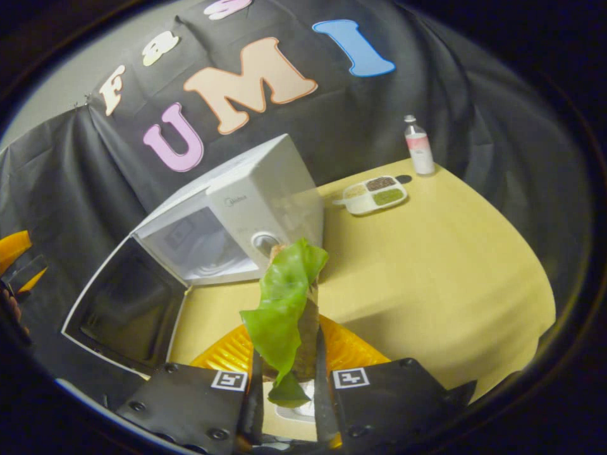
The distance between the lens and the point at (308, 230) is 36.9 centimeters.
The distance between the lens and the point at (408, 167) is 54.2 centimeters.
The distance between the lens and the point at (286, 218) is 29.7 centimeters.
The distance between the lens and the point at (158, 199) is 78.7 centimeters.
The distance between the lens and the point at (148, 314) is 31.0 centimeters.
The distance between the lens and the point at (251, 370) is 6.9 centimeters.
